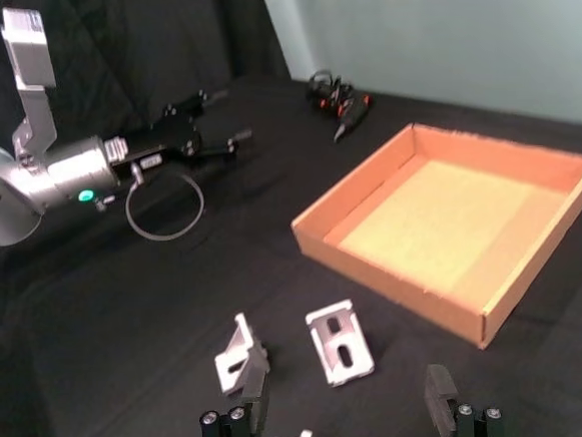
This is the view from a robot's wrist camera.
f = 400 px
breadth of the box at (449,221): 204 millimeters
